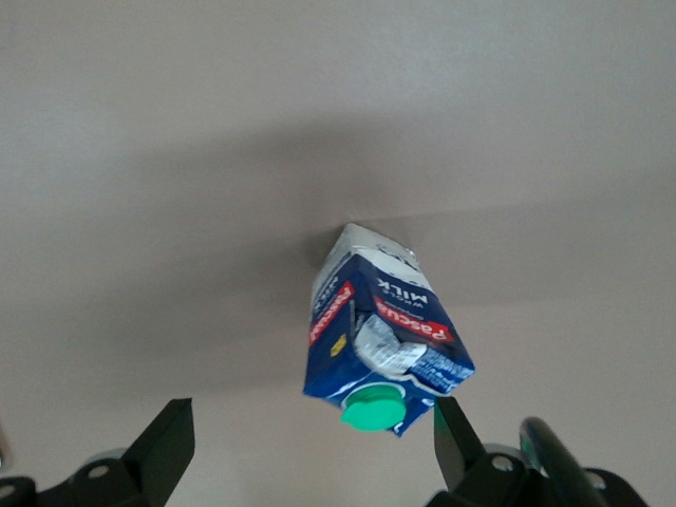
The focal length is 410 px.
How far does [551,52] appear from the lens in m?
0.33

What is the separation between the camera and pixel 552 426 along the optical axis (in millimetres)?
464

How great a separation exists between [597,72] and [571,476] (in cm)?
34.8

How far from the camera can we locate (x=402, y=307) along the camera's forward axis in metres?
0.24

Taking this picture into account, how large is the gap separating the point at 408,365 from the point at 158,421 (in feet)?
0.39

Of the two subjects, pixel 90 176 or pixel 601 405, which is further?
pixel 601 405

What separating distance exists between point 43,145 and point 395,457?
50.3 centimetres

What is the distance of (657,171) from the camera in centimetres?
35.9

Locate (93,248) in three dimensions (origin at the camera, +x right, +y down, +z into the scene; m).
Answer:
(-0.251, -0.007, 0.413)

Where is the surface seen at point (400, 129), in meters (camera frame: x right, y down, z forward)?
(0.053, -0.110, 0.357)

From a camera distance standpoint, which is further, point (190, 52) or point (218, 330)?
point (218, 330)

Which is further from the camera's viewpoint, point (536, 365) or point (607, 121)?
point (536, 365)

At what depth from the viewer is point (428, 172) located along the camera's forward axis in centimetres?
36.9

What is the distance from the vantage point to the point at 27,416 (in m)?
0.50

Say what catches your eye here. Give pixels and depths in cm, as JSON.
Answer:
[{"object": "milk", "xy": [378, 330], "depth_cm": 20.1}]

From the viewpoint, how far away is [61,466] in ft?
1.72

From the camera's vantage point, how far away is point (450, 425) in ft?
0.41

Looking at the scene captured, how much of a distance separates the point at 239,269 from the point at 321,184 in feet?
0.40
